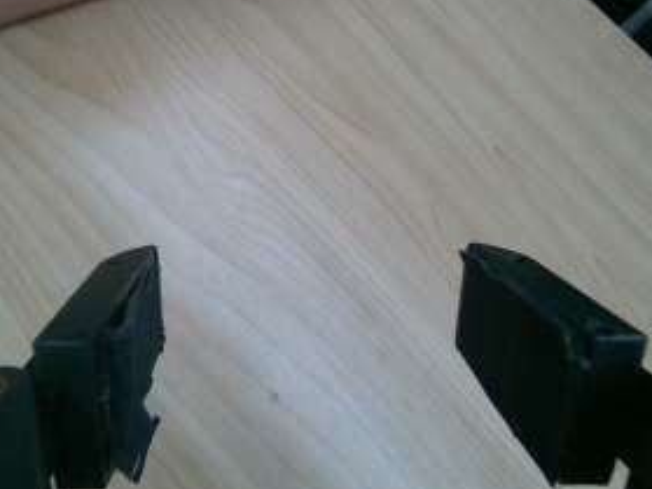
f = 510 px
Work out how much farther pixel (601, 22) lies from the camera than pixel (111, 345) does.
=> About 13 inches.
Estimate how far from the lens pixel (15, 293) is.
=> About 7 inches.
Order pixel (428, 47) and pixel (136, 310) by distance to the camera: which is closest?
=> Pixel (136, 310).
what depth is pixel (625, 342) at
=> About 3 inches.
